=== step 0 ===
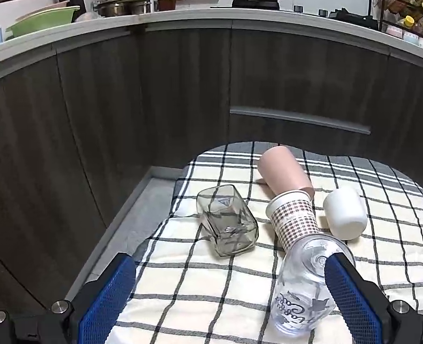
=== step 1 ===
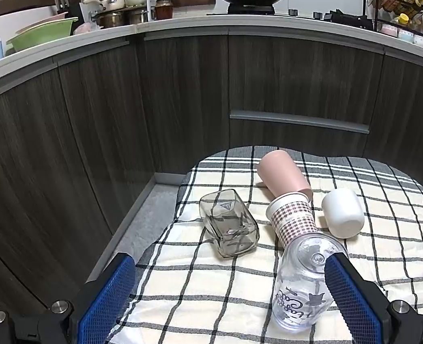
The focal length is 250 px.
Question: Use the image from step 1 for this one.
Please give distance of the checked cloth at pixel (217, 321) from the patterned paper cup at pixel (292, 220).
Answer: 17.7 cm

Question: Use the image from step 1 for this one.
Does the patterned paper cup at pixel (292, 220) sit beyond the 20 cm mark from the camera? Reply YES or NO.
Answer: YES

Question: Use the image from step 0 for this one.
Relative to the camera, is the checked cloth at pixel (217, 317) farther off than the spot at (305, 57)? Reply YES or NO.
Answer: NO

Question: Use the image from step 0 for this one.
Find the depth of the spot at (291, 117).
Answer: 93.7 cm

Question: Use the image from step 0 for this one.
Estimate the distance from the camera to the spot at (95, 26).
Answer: 61.4 cm

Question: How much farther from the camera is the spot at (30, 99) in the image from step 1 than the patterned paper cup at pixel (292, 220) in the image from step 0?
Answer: 15.0 cm

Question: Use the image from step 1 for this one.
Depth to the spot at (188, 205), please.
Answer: 46.5 cm

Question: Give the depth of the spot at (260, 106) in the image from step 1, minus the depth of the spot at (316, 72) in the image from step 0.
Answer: 14.7 cm

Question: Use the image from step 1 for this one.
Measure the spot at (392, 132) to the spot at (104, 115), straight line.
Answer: 114.3 cm

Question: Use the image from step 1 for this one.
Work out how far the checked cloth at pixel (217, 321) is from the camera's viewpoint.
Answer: 27.3 cm

